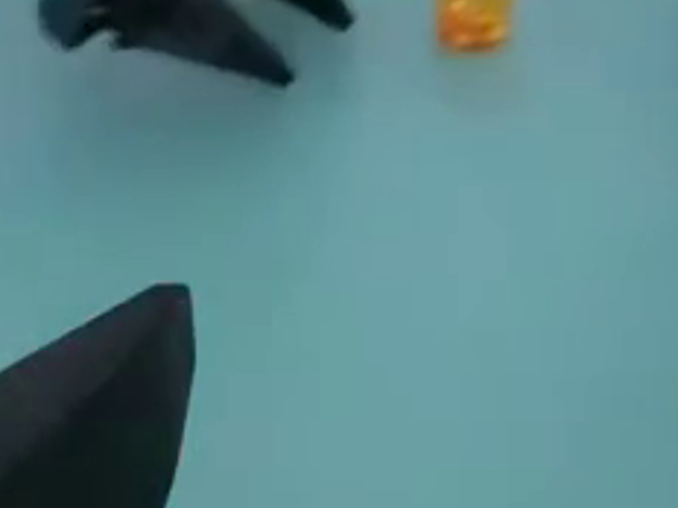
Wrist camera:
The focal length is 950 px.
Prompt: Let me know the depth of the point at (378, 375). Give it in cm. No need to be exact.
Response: 32 centimeters

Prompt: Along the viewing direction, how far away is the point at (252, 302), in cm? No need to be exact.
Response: 35 centimeters

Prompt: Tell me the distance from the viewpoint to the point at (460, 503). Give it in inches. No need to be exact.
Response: 11 inches

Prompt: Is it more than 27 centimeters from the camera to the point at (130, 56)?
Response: yes

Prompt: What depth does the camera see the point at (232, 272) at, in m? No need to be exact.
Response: 0.36 meters

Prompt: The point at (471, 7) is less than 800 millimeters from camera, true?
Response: yes

